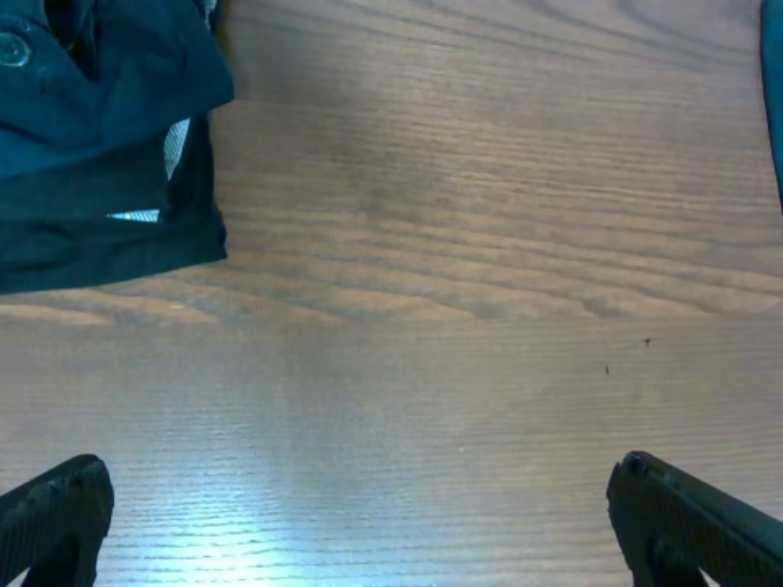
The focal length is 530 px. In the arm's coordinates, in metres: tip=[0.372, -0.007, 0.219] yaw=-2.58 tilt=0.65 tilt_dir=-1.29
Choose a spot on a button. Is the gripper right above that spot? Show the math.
Button: at (8, 49)
Where the gripper would land: (283, 410)
Offset right in the picture ≈ -0.125 m
Offset up in the picture ≈ 0.154 m
Picture right, in the arm's axes = (cos(yaw), sin(yaw)) = (cos(-2.58), sin(-2.58)) = (-0.846, -0.533)
Picture up, in the arm's axes = (-sin(yaw), cos(yaw)) = (0.533, -0.846)
Move = offset right * picture right + offset up * picture up = -0.125 * (-0.846, -0.533) + 0.154 * (0.533, -0.846) = (0.188, -0.064) m
Target = tip + move = (0.372, -0.007) + (0.188, -0.064) = (0.560, -0.071) m
Distance to move = sqrt(0.188^2 + (-0.064)^2) = 0.199 m
Lined up (within 0.02 m)? 0.199 >= 0.02, so no
